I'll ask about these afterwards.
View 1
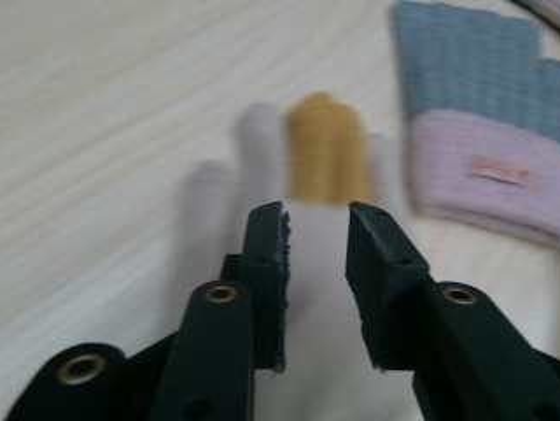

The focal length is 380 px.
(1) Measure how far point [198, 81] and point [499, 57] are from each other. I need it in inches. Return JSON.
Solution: {"value_in": 6.9}
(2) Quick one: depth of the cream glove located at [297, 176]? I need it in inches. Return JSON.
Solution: {"value_in": 7.2}
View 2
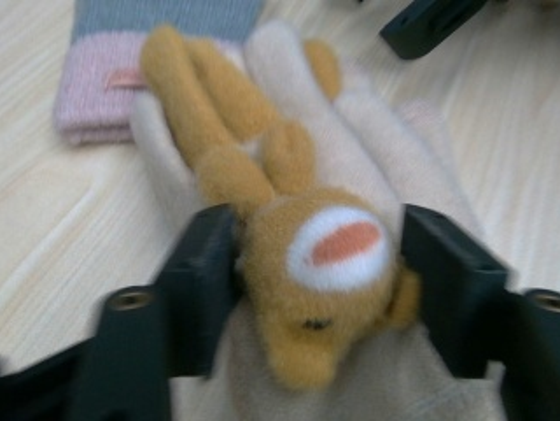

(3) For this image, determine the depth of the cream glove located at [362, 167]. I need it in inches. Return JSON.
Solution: {"value_in": 4.5}
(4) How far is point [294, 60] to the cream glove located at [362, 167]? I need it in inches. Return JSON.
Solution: {"value_in": 2.4}
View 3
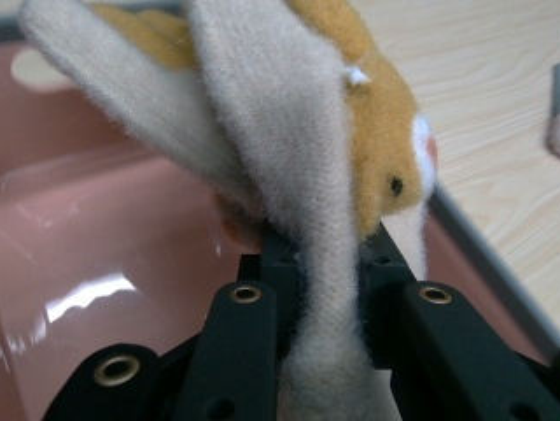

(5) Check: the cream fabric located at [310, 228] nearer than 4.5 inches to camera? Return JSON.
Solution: {"value": true}
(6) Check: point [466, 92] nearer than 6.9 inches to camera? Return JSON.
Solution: {"value": false}
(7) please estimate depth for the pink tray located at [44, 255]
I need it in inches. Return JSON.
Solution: {"value_in": 7.7}
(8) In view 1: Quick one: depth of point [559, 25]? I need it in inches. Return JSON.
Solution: {"value_in": 9.8}
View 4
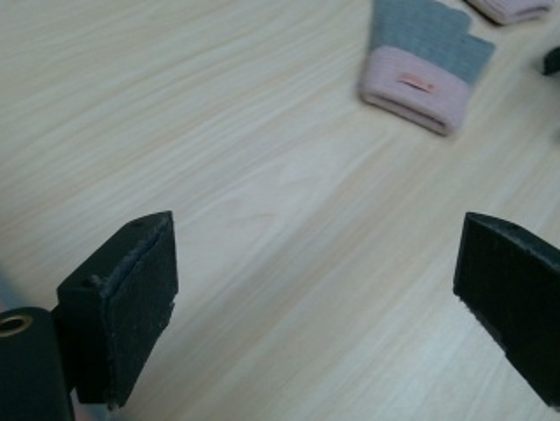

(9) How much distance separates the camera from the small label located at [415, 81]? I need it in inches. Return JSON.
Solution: {"value_in": 11.3}
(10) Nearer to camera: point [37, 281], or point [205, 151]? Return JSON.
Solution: {"value": "point [37, 281]"}
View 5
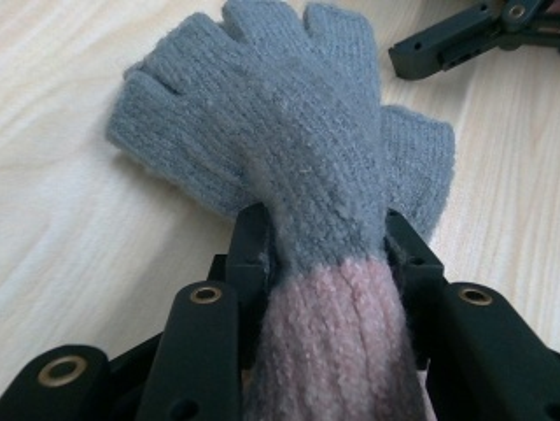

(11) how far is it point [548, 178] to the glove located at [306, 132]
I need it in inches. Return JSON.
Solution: {"value_in": 6.2}
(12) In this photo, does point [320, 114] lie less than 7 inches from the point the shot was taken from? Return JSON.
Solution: {"value": true}
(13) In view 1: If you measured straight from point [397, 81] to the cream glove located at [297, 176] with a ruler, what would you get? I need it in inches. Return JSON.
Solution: {"value_in": 3.6}
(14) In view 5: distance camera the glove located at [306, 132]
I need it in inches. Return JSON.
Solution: {"value_in": 3.5}
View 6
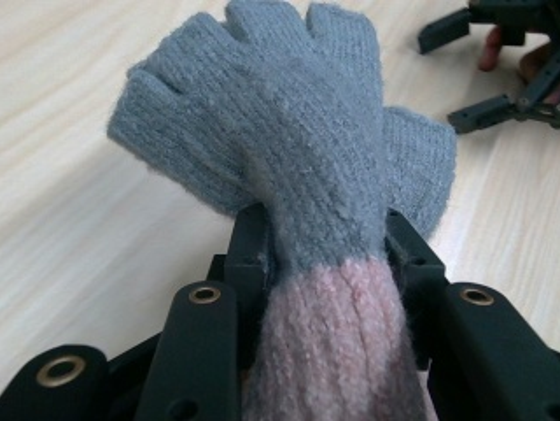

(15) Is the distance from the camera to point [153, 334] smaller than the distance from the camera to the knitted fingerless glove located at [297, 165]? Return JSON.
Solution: {"value": false}
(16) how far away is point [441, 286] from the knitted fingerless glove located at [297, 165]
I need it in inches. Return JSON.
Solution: {"value_in": 1.6}
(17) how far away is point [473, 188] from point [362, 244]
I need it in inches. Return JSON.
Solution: {"value_in": 8.9}
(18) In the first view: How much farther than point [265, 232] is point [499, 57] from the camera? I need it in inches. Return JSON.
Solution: {"value_in": 5.1}
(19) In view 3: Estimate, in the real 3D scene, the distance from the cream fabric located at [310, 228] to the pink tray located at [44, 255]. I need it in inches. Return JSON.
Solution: {"value_in": 6.7}
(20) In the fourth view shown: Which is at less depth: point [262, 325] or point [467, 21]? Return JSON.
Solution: {"value": "point [262, 325]"}
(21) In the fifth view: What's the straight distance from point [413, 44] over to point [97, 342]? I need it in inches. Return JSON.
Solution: {"value_in": 6.3}
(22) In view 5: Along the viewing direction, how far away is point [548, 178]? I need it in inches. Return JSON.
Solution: {"value_in": 7.2}
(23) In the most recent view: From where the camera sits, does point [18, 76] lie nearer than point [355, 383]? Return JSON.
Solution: {"value": false}
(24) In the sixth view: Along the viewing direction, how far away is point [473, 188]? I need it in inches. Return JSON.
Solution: {"value_in": 10.6}
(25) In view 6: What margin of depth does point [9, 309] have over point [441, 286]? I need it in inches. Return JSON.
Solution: {"value_in": 3.8}
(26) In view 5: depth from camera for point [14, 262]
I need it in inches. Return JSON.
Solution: {"value_in": 4.4}
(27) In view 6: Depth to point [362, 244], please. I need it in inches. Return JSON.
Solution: {"value_in": 3.2}
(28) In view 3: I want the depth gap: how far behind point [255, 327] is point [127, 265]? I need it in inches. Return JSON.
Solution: {"value_in": 5.6}
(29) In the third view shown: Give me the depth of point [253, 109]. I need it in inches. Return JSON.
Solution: {"value_in": 3.6}
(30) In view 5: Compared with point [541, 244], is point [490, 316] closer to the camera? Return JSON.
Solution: {"value": true}
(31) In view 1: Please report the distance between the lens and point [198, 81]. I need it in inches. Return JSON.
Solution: {"value_in": 8.2}
